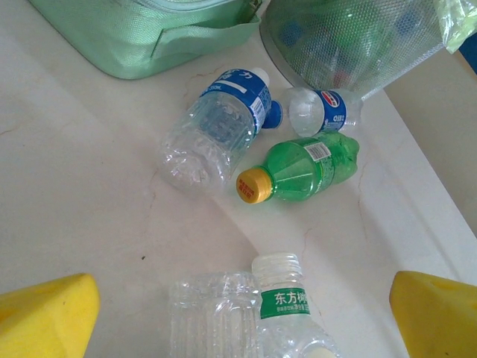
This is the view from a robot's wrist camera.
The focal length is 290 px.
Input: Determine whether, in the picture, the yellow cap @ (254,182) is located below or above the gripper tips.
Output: above
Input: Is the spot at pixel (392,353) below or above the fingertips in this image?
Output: below
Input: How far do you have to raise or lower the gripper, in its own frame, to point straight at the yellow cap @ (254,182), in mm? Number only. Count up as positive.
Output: -37
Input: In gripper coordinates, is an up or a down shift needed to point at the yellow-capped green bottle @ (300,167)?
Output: down
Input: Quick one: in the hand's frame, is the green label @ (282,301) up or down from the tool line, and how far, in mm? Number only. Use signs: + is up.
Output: -102
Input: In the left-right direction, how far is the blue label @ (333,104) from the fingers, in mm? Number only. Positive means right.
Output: +109
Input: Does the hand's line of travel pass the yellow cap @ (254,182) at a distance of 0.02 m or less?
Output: no
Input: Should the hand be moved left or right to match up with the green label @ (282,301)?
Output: right
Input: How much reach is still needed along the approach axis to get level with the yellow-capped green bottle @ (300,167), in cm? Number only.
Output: 17.5
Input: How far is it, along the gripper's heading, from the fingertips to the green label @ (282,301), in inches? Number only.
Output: 3.3
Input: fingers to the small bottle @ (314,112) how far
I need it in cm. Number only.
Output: 27.3
